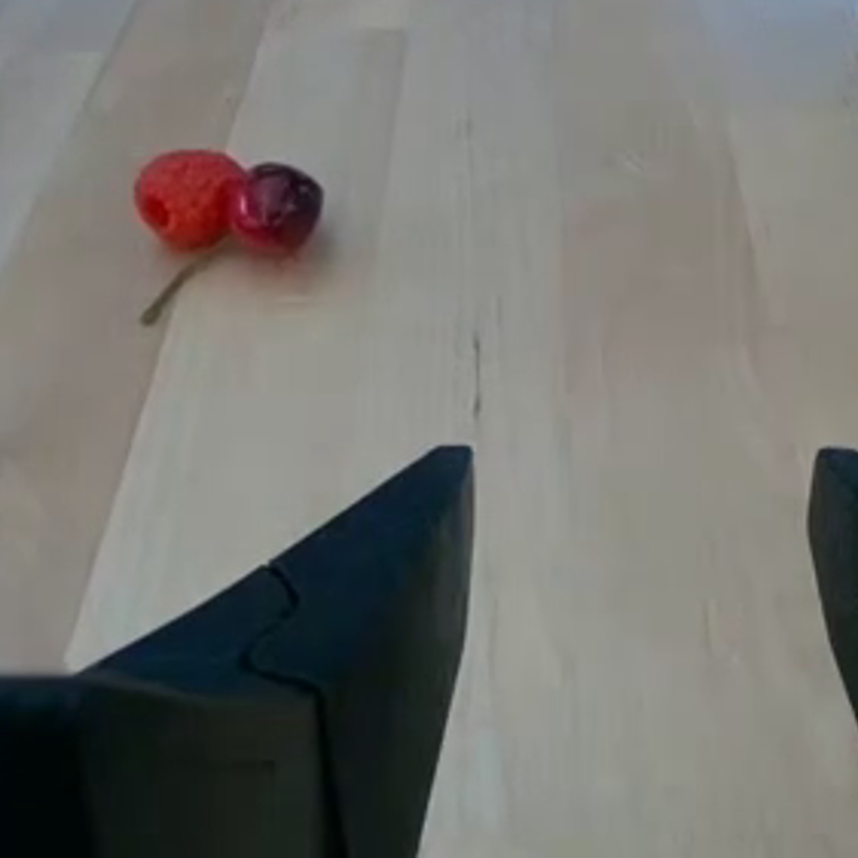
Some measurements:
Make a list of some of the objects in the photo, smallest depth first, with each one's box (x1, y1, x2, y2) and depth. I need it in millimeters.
1. red strawberry: [229, 162, 324, 256], 235 mm
2. red strawberry: [134, 150, 247, 250], 238 mm

